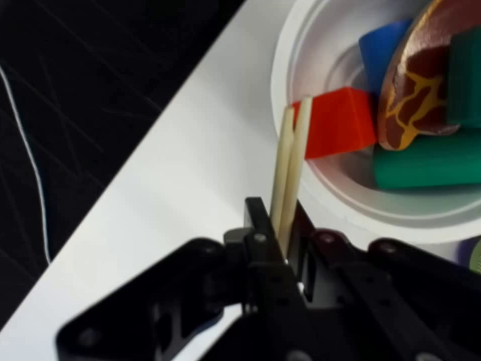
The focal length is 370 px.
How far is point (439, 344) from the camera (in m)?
0.073
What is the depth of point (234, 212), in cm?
25.9
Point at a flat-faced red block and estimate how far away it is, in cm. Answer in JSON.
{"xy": [339, 123], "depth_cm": 17.9}
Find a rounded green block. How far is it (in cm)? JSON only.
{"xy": [442, 160], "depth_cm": 19.7}
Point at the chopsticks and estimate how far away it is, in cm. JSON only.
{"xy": [296, 160], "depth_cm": 14.8}
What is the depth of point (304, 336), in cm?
7.5
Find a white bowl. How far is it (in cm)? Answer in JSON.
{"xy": [412, 231], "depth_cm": 19.3}
